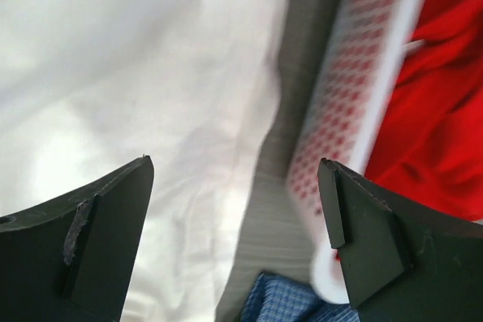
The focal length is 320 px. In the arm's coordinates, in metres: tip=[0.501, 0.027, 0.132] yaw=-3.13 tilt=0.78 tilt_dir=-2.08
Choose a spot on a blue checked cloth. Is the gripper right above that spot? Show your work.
Blue checked cloth: pixel (278, 299)
Spot straight below the gripper: (176, 123)
Gap right in the image ≈ 0.095 m
Gap up in the image ≈ -0.188 m
Image right, in the arm's axes = (cos(yaw), sin(yaw)) = (cos(-3.13), sin(-3.13)) = (-1.000, -0.012)
Image up, in the arm's axes = (-sin(yaw), cos(yaw)) = (0.012, -1.000)
Move = gap right * image right + gap up * image up = 0.095 * (-1.000, -0.012) + (-0.188) * (0.012, -1.000) = (-0.097, 0.187) m
Target = tip + move = (0.501, 0.027) + (-0.097, 0.187) = (0.404, 0.214) m
Length of the move = sqrt((-0.097)^2 + 0.187^2) = 0.211 m
Lined up (within 0.02 m)? 0.211 >= 0.02, so no
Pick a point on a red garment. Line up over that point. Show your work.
Red garment: pixel (437, 155)
Spot straight below the gripper: (176, 123)
Gap right in the image ≈ 0.146 m
Gap up in the image ≈ -0.013 m
Image right, in the arm's axes = (cos(yaw), sin(yaw)) = (cos(-3.13), sin(-3.13)) = (-1.000, -0.012)
Image up, in the arm's axes = (-sin(yaw), cos(yaw)) = (0.012, -1.000)
Move = gap right * image right + gap up * image up = 0.146 * (-1.000, -0.012) + (-0.013) * (0.012, -1.000) = (-0.146, 0.011) m
Target = tip + move = (0.501, 0.027) + (-0.146, 0.011) = (0.355, 0.038) m
Length of the move = sqrt((-0.146)^2 + 0.011^2) = 0.146 m
Lined up already (within 0.02 m)? 0.146 >= 0.02, so no
